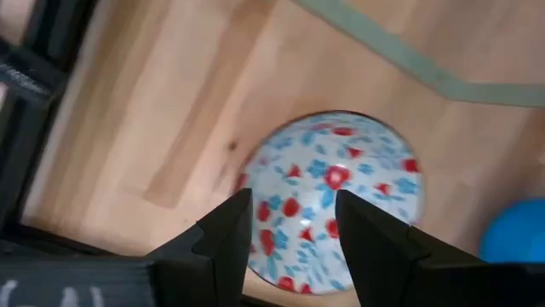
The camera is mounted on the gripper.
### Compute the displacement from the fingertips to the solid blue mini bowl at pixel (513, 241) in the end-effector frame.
Should be 7.7 inches to the right, 3.7 inches down and 3.9 inches forward.

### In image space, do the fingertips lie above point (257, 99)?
No.

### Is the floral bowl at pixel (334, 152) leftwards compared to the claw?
no

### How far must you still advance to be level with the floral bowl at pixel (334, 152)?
Around 3.6 inches to go.

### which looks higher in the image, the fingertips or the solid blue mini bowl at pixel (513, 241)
In the image, the fingertips appear higher than the solid blue mini bowl at pixel (513, 241).

